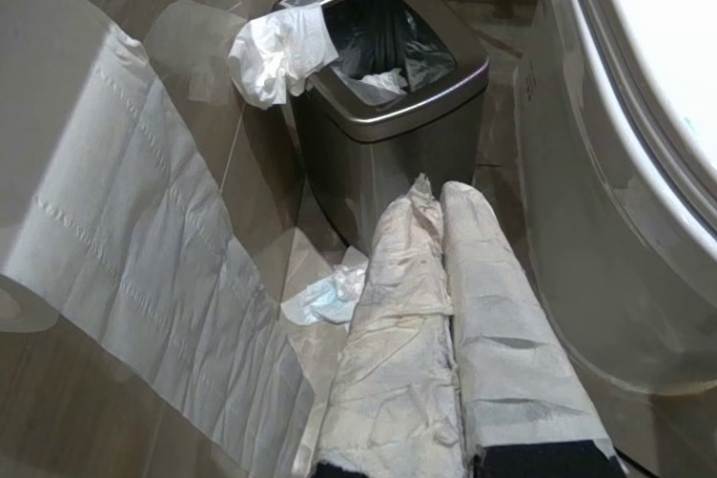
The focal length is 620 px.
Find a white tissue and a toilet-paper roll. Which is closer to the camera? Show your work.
White tissue: pixel (284, 50), depth ≈ 63.4 cm
Toilet-paper roll: pixel (34, 181), depth ≈ 18.3 cm
Compare the depths: 18.3 < 63.4
Answer: toilet-paper roll
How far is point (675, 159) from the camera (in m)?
0.38
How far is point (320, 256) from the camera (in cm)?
87.8
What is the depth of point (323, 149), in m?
0.69
